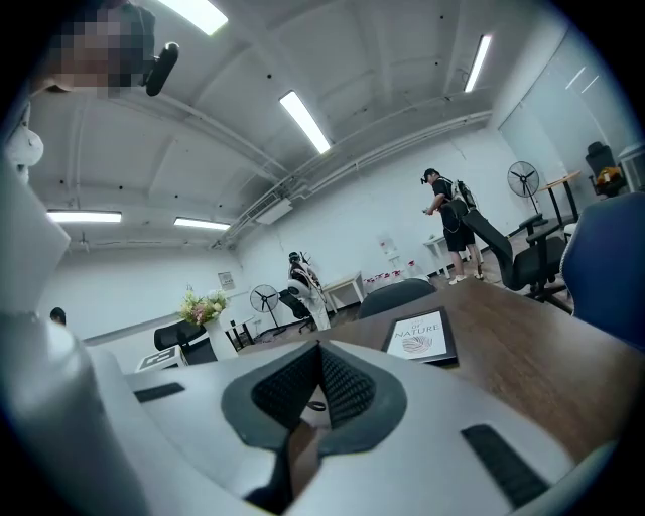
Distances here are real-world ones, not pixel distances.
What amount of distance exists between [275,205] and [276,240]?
1085mm

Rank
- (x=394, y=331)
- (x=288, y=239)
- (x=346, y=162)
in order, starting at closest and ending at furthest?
(x=394, y=331), (x=346, y=162), (x=288, y=239)

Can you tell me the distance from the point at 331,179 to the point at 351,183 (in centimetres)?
54.7

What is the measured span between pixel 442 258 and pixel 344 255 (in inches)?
76.42

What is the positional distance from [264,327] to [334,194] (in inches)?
163.08

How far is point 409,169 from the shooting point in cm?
265.6

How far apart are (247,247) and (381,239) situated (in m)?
3.759

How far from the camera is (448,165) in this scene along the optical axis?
2.329 metres

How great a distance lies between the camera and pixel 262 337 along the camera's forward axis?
12.326ft

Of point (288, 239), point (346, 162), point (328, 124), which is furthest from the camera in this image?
point (288, 239)

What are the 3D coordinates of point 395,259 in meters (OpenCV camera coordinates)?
(1.436, -0.074, 2.803)

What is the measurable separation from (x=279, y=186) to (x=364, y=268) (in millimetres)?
2522

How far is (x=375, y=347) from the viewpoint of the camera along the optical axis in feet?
1.279

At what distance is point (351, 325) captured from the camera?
628 millimetres

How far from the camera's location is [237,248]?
4.532 meters

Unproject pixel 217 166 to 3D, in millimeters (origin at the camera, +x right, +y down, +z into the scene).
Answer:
(-1815, -1677, 2078)

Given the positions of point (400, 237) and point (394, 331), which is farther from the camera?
point (400, 237)

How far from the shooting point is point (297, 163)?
3.038 metres

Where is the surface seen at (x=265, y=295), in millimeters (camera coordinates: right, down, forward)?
(-1555, 897, 4022)

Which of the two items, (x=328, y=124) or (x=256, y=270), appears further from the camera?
(x=256, y=270)

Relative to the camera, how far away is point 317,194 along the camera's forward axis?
11.305ft

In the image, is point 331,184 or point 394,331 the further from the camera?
point 331,184

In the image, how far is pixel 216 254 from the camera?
3.848 metres
